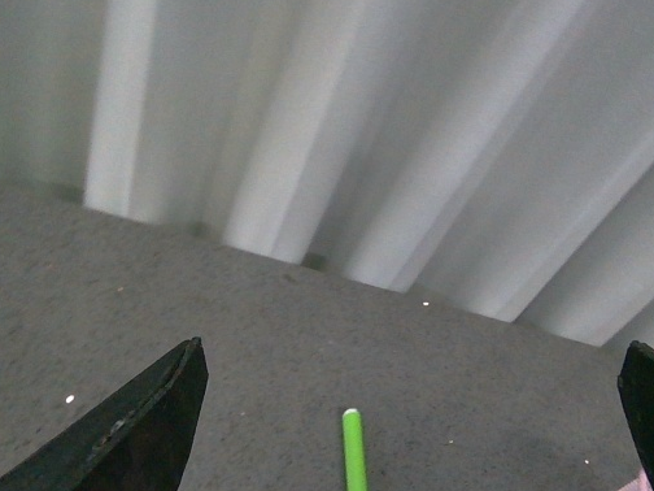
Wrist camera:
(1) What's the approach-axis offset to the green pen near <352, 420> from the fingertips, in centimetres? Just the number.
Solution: 23.7
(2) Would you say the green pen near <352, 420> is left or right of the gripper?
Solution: left
